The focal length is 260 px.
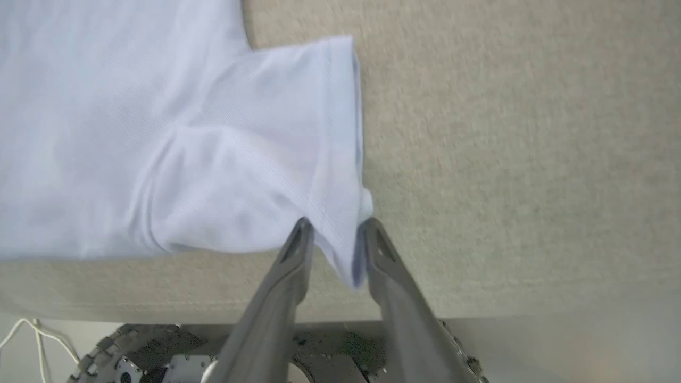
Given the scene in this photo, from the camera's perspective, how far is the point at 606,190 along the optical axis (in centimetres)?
11.3

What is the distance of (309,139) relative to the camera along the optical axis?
12.7cm

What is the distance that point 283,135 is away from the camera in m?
0.131

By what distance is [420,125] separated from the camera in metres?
0.127

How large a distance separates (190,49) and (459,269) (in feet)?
0.611

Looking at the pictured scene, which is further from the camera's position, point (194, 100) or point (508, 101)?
point (194, 100)

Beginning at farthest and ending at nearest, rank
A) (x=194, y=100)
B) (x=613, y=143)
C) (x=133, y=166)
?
(x=133, y=166) → (x=194, y=100) → (x=613, y=143)

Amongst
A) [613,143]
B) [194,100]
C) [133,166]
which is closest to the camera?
[613,143]

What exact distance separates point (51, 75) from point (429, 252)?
0.902 feet

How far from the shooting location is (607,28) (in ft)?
0.374

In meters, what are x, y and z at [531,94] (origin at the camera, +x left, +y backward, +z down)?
(-0.089, -0.118, -0.045)

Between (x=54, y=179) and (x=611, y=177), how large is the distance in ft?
1.087

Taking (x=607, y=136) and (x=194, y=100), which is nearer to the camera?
(x=607, y=136)

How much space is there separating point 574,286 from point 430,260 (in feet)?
0.235

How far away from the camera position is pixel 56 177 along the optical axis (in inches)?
7.02

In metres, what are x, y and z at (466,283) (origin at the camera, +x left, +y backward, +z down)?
(-0.064, -0.131, 0.046)

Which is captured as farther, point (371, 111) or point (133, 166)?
point (133, 166)

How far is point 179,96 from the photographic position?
14.6cm

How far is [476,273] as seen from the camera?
12.9 cm

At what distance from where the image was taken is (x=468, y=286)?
0.131 metres

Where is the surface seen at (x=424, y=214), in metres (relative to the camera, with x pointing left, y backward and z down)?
(-0.042, -0.129, 0.011)

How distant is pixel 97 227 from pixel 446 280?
218 mm

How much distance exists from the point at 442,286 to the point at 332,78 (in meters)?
0.118
